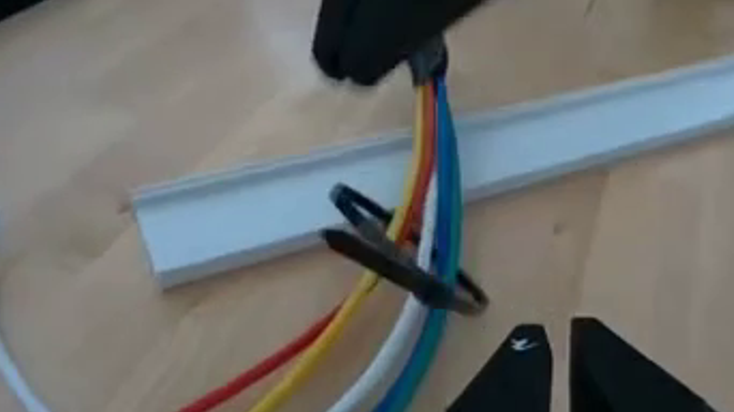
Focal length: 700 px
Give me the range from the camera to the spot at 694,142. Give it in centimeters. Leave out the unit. 33.6
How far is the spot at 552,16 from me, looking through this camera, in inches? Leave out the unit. 17.6
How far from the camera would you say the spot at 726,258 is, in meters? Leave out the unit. 0.268
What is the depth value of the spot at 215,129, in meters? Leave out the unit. 0.343
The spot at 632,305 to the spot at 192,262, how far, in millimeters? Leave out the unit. 163
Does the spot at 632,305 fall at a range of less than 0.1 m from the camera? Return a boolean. False
